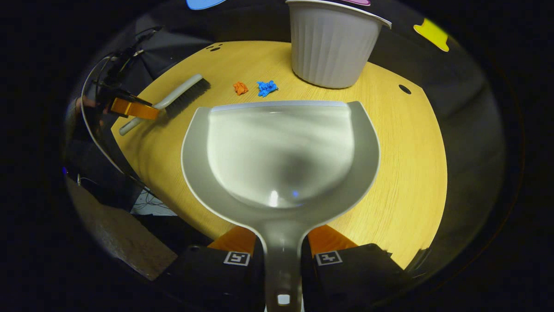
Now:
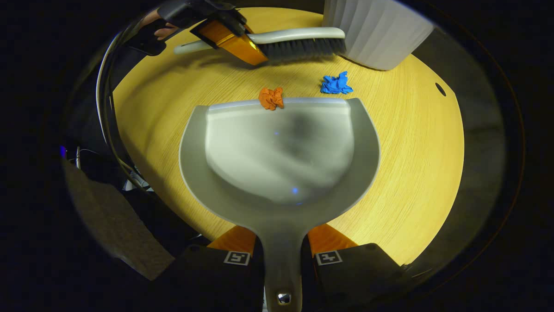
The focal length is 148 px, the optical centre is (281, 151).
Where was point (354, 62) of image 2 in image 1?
[320, 86]
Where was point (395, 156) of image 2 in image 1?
hidden
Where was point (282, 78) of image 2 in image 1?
hidden
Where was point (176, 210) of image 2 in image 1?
[187, 217]
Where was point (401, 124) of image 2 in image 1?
hidden
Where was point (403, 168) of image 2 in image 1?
hidden
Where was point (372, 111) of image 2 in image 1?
hidden
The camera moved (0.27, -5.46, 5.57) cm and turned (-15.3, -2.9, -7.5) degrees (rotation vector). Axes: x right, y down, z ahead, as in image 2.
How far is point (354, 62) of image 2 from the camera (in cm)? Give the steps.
Match in image 1: (320, 86)
Lens distortion: too large to triangulate
Depth by eye ≈ 20.9 cm
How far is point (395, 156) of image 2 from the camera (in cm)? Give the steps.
Match in image 1: hidden, so can't triangulate
Depth by eye ≈ 17.6 cm
